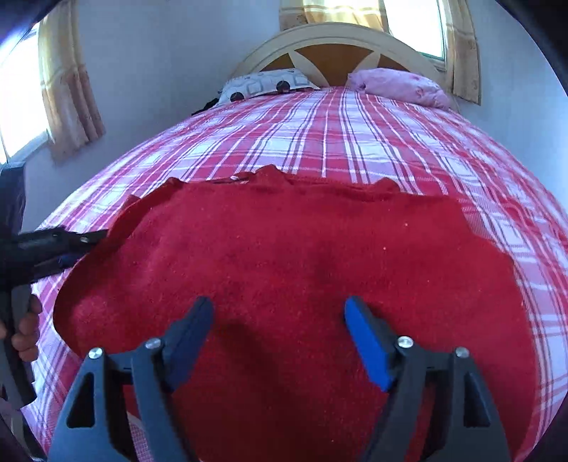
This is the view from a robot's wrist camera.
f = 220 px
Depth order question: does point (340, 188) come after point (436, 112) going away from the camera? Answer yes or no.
No

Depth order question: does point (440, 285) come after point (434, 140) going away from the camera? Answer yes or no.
No

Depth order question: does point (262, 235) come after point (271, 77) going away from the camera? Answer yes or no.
No

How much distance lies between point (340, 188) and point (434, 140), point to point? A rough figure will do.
382 millimetres

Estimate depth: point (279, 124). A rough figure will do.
470 millimetres

